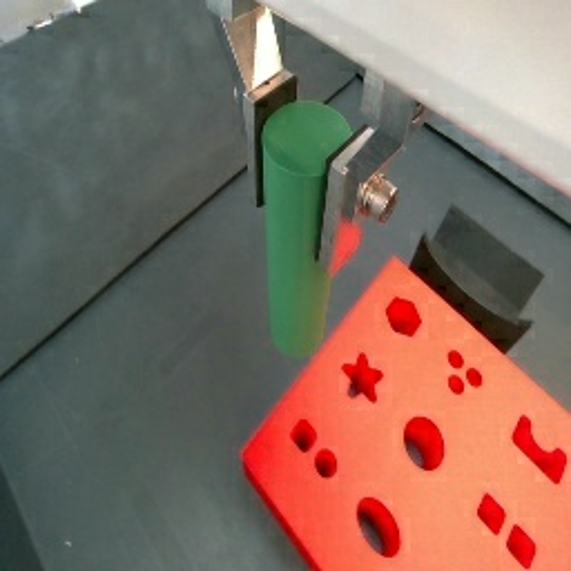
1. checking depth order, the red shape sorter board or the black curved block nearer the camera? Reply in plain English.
The nearer one is the red shape sorter board.
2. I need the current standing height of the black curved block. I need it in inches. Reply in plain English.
It stands 2.6 inches high.
